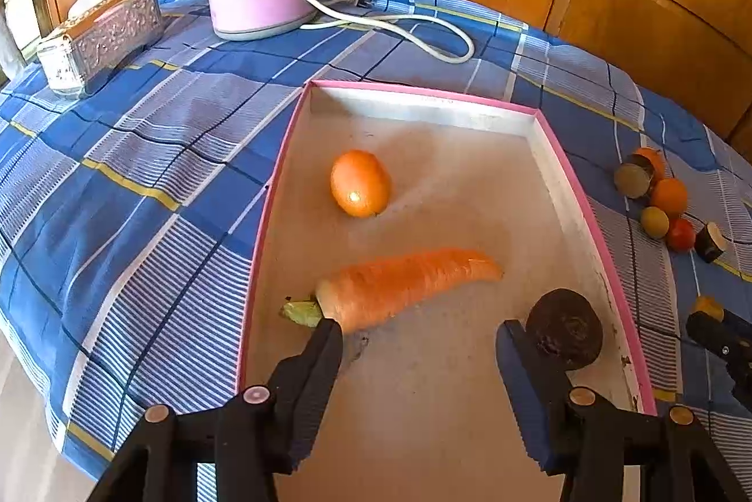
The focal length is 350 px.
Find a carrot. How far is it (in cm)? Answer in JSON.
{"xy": [404, 284], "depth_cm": 15.7}
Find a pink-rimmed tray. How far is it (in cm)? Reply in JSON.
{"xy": [570, 177], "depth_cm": 22.7}
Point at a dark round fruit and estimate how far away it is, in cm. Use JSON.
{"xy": [567, 333], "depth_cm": 16.0}
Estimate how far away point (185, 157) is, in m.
0.216
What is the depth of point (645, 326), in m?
0.198
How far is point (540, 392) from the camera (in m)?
0.078
